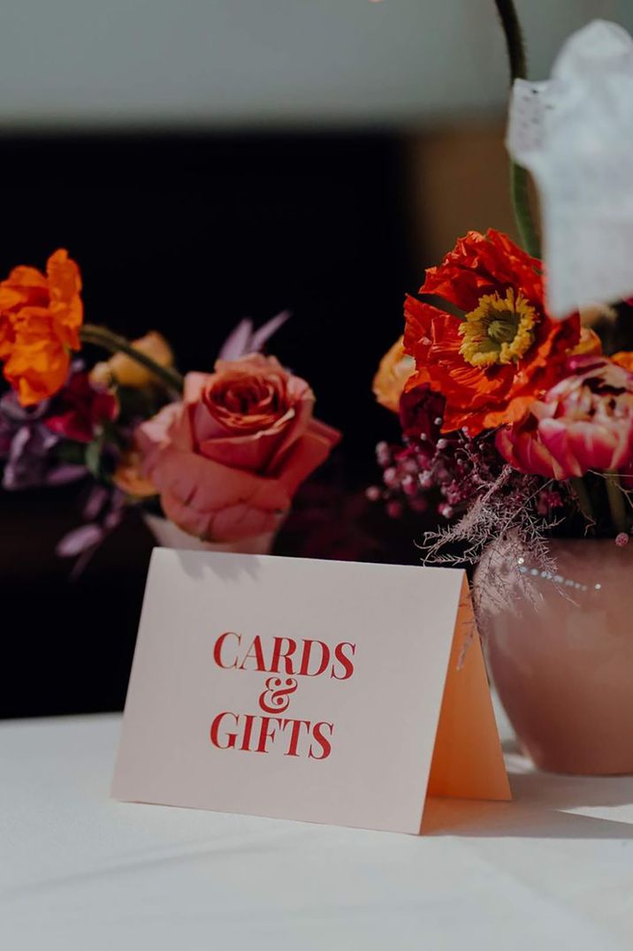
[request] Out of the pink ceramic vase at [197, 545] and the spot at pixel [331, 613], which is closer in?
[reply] spot at pixel [331, 613]
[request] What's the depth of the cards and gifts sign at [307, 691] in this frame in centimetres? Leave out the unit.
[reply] 66.2
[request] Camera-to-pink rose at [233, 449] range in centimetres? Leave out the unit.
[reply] 73.5
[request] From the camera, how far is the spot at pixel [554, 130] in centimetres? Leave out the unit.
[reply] 64.9
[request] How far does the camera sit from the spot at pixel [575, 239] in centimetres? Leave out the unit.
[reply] 63.1
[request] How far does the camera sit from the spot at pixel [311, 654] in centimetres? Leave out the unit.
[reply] 66.6
